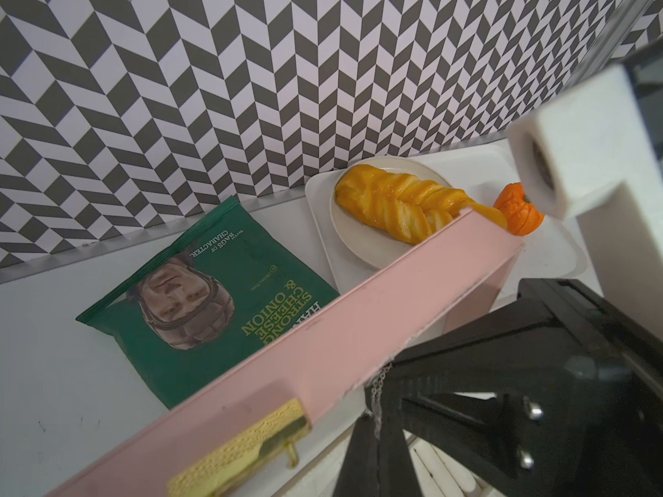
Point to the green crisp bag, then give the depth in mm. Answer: (213, 292), 334 mm
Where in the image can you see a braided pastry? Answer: (402, 203)
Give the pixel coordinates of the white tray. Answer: (475, 165)
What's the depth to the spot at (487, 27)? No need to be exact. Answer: That's 370 mm.
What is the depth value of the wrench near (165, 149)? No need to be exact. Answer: I'd need a view that shows the wrench, and this one doesn't.
